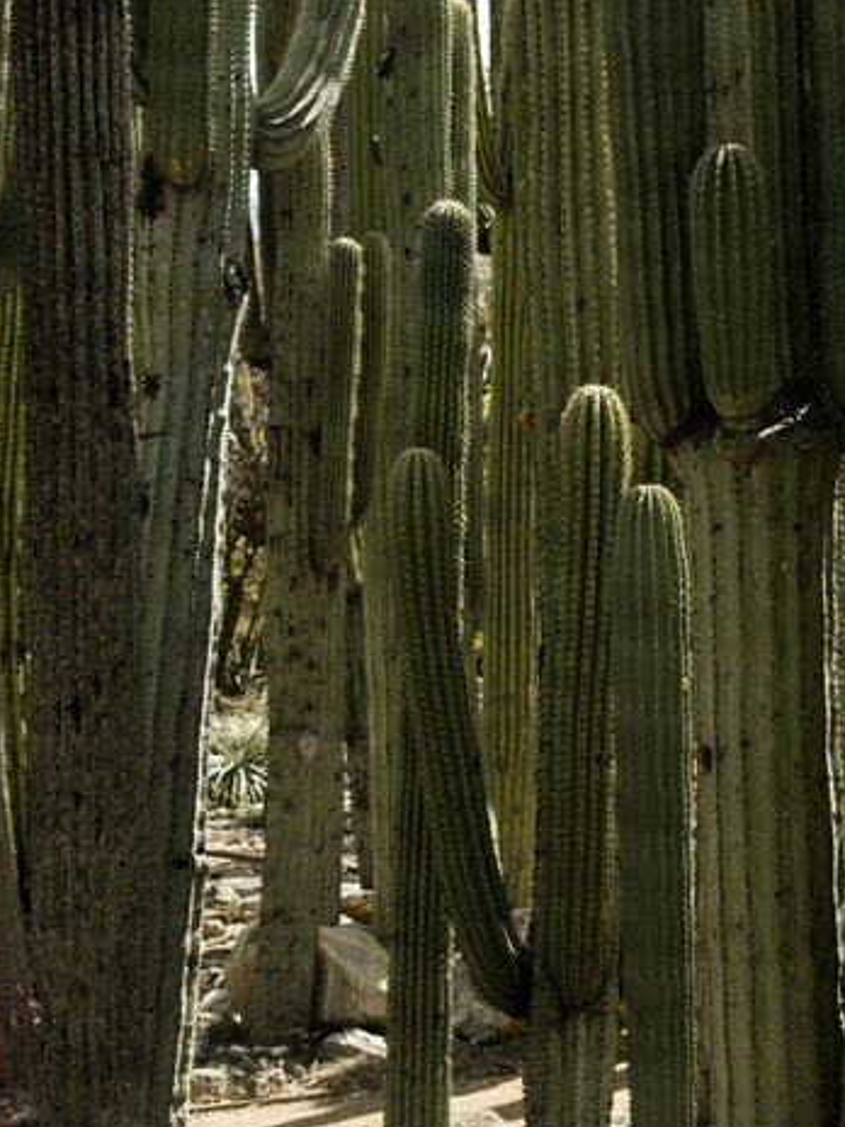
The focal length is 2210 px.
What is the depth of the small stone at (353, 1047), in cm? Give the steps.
Endpoints: (318, 1041), (387, 1046)
Real span ~ 25.1 cm
Span in the image = sqrt((387 - 318)**2 + (1046 - 1041)**2) = 69 px
Distance from the camera = focal length * real span / span in the image = 2210 * 25.1 / 69 = 803.9 cm
